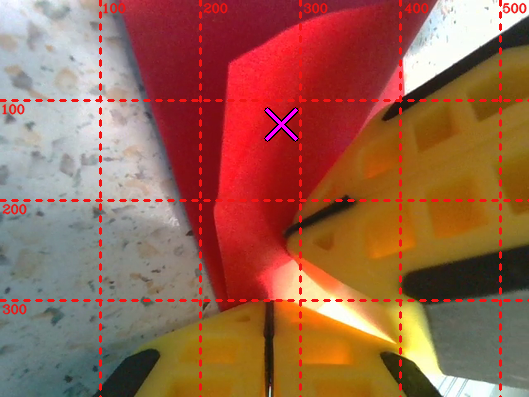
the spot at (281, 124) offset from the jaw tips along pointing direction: 16 mm
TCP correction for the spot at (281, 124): Right: 3 mm, then up: 52 mm
